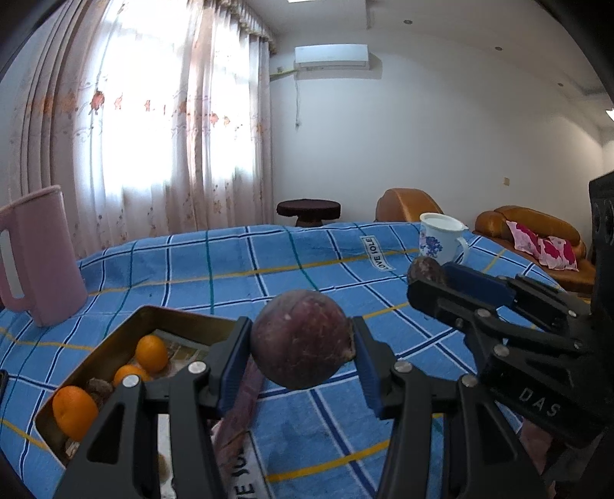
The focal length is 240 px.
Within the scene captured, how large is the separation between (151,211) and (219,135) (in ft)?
2.800

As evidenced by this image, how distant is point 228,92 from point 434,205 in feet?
5.789

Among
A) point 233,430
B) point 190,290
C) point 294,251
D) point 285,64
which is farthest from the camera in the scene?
point 285,64

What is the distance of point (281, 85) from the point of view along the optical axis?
2095 mm

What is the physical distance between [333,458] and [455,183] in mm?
2796

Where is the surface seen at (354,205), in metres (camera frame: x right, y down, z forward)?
(0.584, -0.617, 2.460)

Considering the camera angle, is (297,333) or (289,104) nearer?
(297,333)

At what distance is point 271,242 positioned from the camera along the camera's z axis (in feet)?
1.376

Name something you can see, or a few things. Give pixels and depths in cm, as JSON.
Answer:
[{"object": "bench", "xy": [230, 264], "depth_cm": 38.9}, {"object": "brown tray", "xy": [180, 317], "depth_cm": 21.6}, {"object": "round purple-brown fruit", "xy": [301, 338], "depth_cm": 9.2}]

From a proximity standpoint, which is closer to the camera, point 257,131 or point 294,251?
point 294,251

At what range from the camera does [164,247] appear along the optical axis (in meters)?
0.378

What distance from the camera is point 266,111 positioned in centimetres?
205.2

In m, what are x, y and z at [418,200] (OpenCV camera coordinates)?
(0.746, -0.388, 1.309)

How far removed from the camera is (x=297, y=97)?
2128mm

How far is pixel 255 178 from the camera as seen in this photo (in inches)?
83.41

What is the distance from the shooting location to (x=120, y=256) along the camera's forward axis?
0.351 meters

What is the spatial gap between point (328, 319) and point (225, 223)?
1.777 meters

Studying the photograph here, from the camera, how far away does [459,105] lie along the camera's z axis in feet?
5.693
